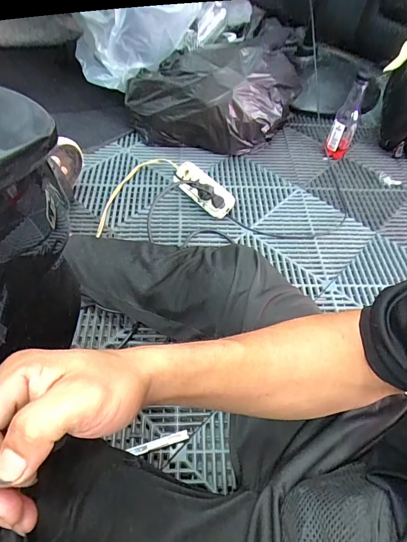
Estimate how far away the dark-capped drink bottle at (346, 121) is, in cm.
87.1
